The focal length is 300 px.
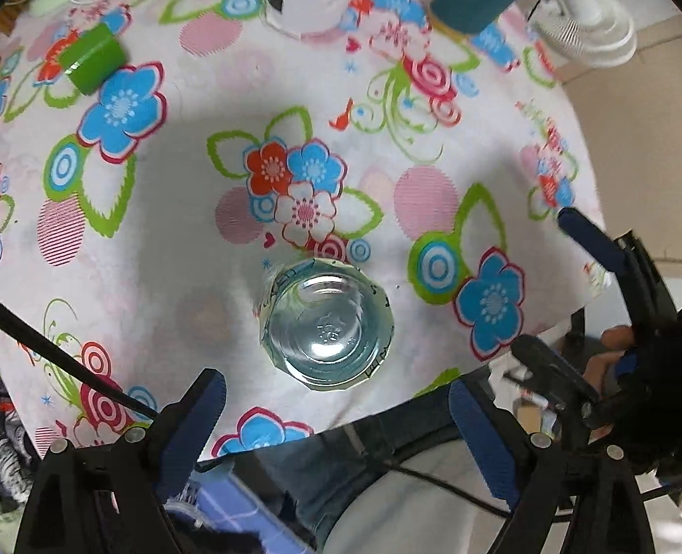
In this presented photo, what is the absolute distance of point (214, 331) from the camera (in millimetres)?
189

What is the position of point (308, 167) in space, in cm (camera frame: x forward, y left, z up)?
(19.7, 2.2, 7.5)

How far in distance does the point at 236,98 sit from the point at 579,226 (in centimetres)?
23.9

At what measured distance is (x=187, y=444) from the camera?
2.91 inches

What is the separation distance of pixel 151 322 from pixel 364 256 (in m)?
0.157

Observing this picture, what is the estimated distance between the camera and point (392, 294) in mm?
215

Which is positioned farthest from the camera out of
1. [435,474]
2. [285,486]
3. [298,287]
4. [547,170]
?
[285,486]

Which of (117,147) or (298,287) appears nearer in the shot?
(298,287)

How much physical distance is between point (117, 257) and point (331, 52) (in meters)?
0.225

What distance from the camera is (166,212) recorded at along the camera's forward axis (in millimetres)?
178

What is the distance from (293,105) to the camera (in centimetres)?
19.2

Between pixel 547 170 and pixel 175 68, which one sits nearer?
pixel 175 68

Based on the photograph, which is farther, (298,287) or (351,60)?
(351,60)

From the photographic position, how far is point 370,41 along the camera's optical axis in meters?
0.200

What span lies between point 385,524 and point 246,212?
358 millimetres

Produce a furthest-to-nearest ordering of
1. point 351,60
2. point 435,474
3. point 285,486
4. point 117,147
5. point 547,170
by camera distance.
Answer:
1. point 285,486
2. point 435,474
3. point 547,170
4. point 351,60
5. point 117,147

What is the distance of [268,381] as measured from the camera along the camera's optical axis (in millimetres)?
198

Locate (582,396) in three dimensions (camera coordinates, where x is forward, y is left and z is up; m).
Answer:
(0.089, -0.102, -0.048)

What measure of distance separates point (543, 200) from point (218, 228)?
29.2 centimetres

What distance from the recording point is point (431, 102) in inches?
8.45

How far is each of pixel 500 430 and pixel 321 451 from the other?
14.59 inches

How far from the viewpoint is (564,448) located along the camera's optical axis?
0.087m

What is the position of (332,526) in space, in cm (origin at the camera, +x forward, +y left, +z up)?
(32.1, 1.0, -35.2)
